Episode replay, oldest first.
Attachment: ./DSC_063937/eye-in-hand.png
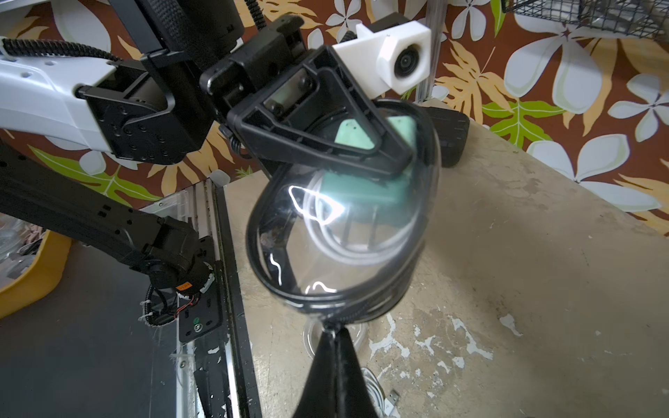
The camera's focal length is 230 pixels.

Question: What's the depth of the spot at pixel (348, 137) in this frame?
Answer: 0.116 metres.

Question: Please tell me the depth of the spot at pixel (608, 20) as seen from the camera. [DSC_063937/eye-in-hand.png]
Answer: 0.285 metres.

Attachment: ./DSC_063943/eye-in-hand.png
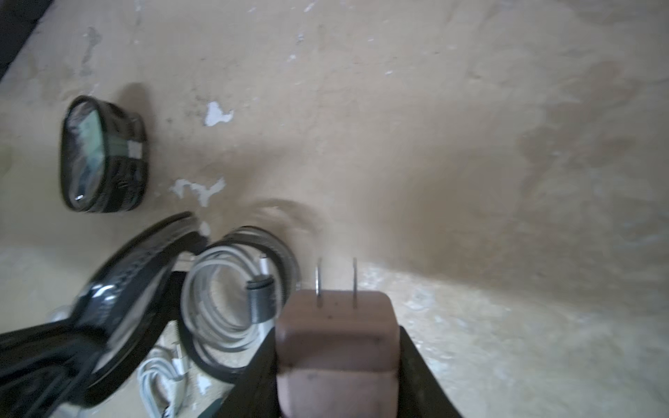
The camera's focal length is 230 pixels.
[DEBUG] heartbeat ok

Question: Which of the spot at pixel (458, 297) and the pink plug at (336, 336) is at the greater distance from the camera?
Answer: The spot at pixel (458, 297).

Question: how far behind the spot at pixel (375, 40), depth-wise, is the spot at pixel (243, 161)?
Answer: 0.036 metres.

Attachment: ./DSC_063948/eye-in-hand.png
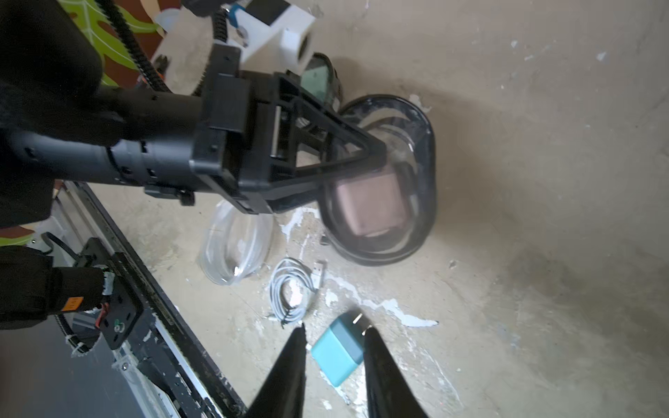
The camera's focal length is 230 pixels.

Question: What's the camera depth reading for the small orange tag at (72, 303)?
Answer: 0.336 metres.

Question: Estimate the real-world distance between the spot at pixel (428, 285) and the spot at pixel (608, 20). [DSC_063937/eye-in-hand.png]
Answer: 0.396 metres.

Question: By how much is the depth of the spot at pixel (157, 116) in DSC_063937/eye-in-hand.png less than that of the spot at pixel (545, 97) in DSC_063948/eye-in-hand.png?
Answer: 0.051 metres.

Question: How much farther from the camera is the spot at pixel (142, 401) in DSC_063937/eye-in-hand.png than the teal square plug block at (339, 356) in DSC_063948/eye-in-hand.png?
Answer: 0.141 metres.

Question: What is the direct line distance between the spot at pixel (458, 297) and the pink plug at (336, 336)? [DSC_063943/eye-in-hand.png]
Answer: 0.105 metres.

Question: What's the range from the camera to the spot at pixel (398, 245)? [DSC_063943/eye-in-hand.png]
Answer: 0.156 metres.

